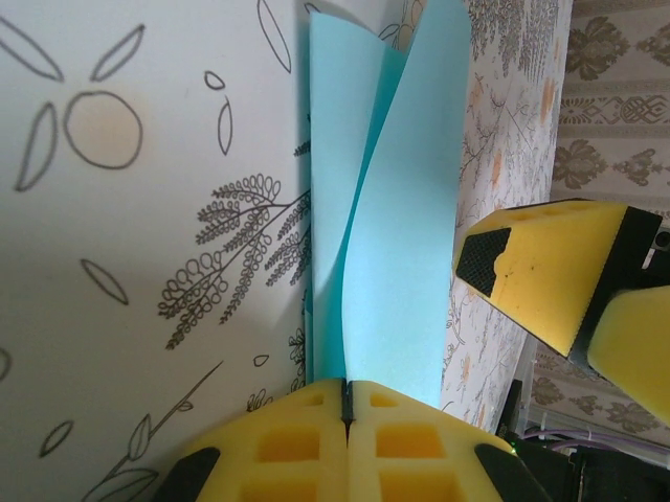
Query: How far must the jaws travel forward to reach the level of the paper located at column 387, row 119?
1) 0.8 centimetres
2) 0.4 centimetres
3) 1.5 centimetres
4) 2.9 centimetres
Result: 4)
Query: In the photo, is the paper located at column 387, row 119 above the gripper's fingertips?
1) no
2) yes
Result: 2)
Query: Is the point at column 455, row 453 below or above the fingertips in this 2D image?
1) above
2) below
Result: 2)
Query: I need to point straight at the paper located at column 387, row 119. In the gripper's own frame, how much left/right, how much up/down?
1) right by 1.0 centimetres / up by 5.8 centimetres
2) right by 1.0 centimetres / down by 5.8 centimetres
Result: 1)
